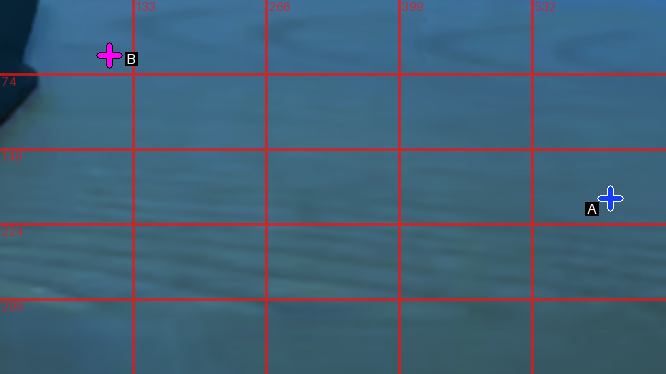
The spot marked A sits 17 in from the camera.
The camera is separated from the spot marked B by 19 in.
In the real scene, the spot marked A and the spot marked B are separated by 12 in, point to point.
